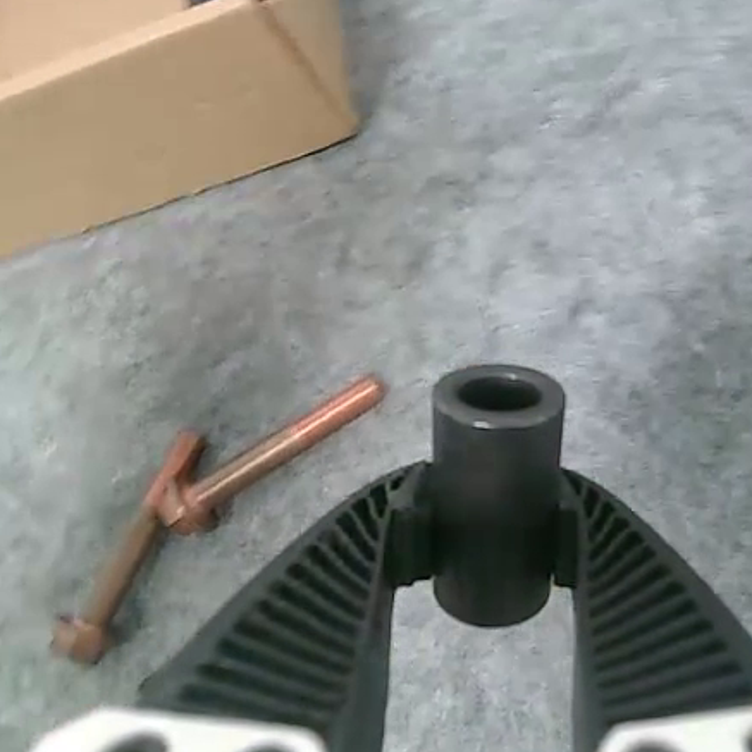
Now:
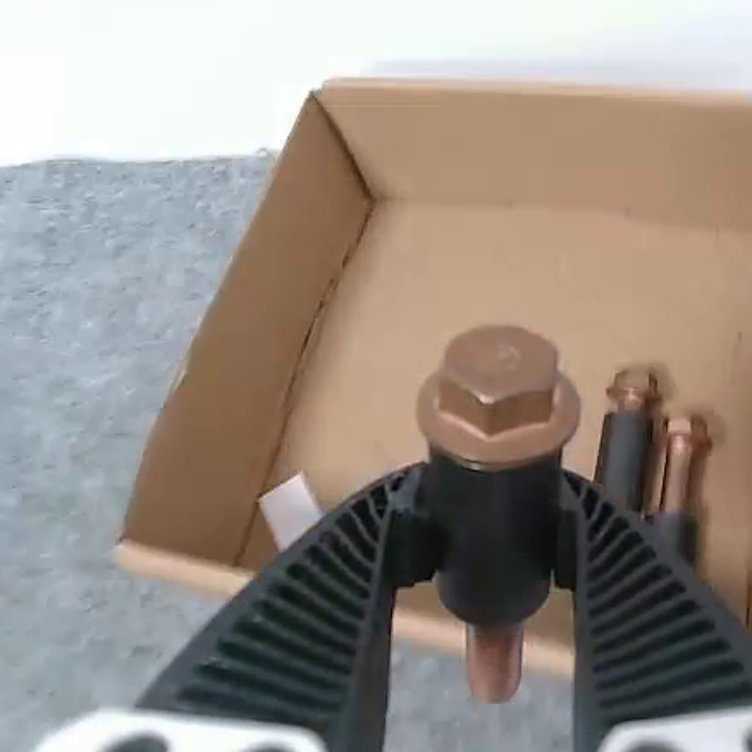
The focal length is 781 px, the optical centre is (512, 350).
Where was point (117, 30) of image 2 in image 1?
out of view
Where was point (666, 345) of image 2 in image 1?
out of view
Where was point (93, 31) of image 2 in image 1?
out of view
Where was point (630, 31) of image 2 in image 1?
out of view
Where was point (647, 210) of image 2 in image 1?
out of view
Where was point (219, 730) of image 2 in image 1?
on the gripper
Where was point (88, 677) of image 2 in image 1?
out of view
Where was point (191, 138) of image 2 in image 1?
out of view
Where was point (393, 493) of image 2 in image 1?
on the gripper
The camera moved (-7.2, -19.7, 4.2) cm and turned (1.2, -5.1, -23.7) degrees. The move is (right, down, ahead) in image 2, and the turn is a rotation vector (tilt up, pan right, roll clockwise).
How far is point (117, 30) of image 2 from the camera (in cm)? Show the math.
Same point in image 1: out of view, so can't triangulate
Estimated depth ≈ 33.4 cm
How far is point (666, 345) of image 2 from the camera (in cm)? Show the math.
Same point in image 1: out of view, so can't triangulate
Estimated depth ≈ 31.0 cm
